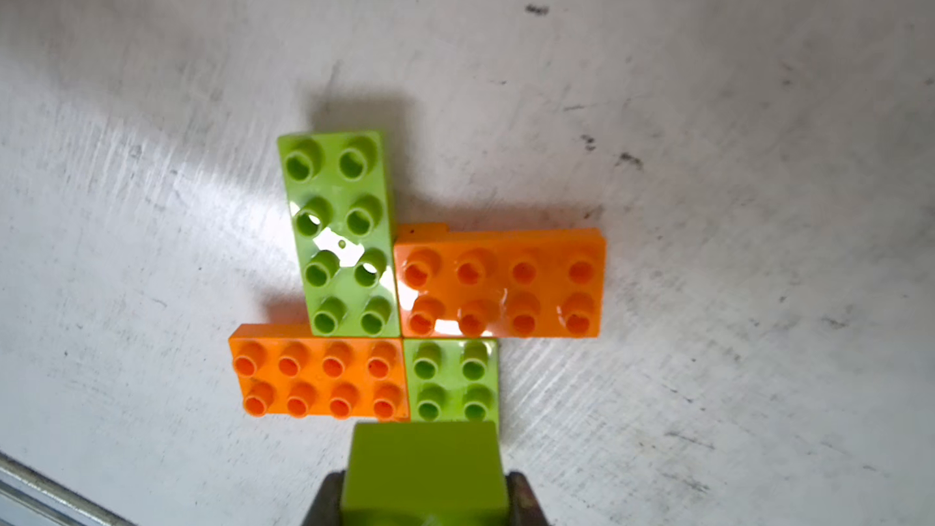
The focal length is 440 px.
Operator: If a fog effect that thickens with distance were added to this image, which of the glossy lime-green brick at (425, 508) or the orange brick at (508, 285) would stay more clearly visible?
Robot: the glossy lime-green brick
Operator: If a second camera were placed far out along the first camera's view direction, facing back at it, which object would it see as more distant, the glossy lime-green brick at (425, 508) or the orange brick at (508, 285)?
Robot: the glossy lime-green brick
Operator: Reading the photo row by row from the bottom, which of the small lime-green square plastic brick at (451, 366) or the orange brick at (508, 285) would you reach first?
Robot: the small lime-green square plastic brick
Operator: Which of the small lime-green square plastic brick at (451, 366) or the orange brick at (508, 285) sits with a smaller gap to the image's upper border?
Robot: the orange brick
